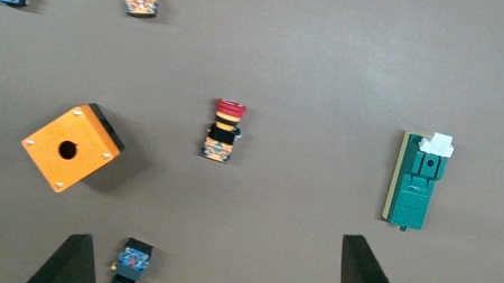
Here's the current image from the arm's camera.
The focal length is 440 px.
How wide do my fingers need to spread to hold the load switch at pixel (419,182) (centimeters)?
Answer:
A grasp on the load switch at pixel (419,182) requires a jaw opening of about 5.3 cm.
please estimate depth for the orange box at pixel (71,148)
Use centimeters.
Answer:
The orange box at pixel (71,148) lies at roughly 50.3 cm from the camera.
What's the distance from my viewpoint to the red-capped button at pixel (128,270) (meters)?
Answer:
From where the picture was taken, the red-capped button at pixel (128,270) is about 0.541 m away.
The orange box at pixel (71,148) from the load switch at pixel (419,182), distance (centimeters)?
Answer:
From the orange box at pixel (71,148) to the load switch at pixel (419,182) it is 42.8 cm.
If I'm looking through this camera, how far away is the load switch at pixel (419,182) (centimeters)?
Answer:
The load switch at pixel (419,182) has a depth from the camera of 54.9 cm.
